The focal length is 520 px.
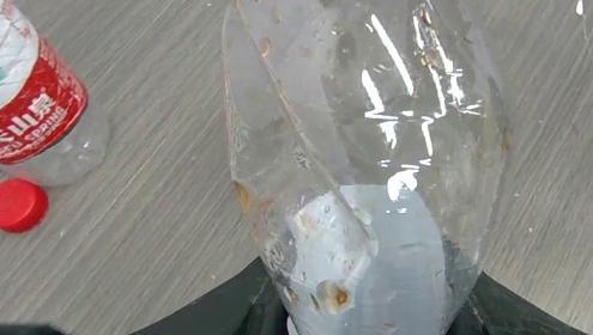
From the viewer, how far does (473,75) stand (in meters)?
0.080

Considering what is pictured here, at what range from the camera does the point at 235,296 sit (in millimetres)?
99

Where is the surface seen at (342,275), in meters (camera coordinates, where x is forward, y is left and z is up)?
(0.077, -0.007, -0.016)

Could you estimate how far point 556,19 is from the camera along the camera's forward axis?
1.167 ft

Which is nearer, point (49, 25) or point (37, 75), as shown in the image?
point (37, 75)

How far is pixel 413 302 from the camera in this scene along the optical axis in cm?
7.8

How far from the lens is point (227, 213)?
0.323 metres

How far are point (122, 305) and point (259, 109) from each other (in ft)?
0.843

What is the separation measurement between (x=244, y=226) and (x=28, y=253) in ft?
0.416

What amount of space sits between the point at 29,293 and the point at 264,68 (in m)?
0.290

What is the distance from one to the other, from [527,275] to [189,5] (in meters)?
0.297

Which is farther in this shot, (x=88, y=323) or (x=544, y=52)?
(x=544, y=52)

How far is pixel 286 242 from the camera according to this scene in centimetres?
8.2

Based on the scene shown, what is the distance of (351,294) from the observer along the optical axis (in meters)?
0.077

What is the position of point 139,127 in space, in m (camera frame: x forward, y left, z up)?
(0.355, 0.099, 0.026)

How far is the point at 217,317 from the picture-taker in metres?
0.088

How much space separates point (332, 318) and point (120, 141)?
0.298 m

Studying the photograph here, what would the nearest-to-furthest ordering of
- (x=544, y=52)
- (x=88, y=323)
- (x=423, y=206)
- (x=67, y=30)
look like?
(x=423, y=206), (x=88, y=323), (x=544, y=52), (x=67, y=30)

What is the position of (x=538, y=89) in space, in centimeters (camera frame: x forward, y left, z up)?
(33.4, -16.5, 5.4)

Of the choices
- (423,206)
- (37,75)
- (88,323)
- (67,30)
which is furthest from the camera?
(67,30)

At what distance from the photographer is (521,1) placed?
0.365 m

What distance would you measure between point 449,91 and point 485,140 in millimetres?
10
